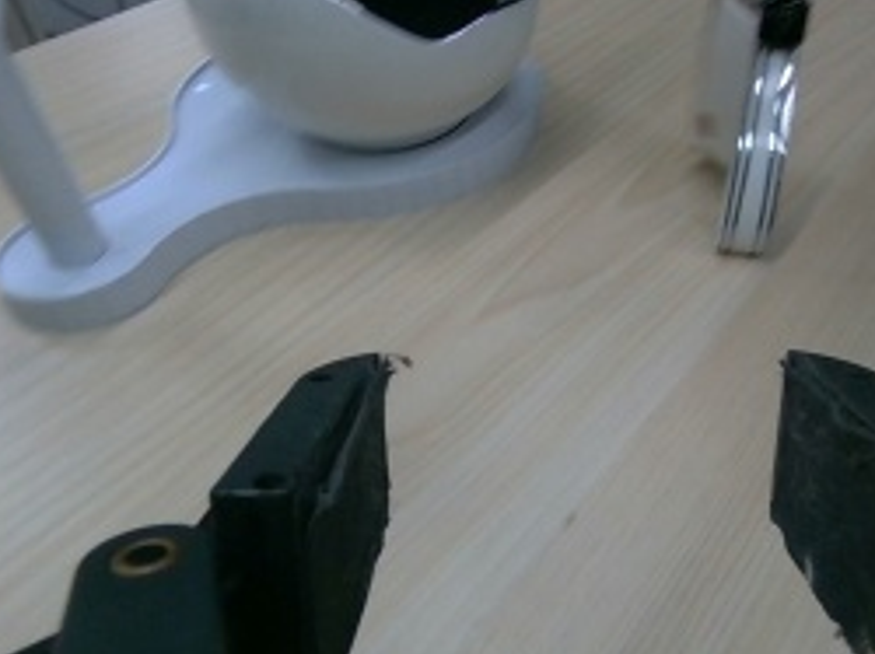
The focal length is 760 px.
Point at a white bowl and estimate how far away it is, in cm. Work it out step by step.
Pixel: (372, 85)
Edges: (204, 40), (526, 40)
Size in pixels = 526 − 204 = 322 px
True size ≈ 11.7 cm
Distance from the camera = focal length × true size / size in pixels = 760 × 11.7 / 322 = 27.6 cm
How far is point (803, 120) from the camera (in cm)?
35.6
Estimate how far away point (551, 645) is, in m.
0.186
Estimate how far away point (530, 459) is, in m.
0.224
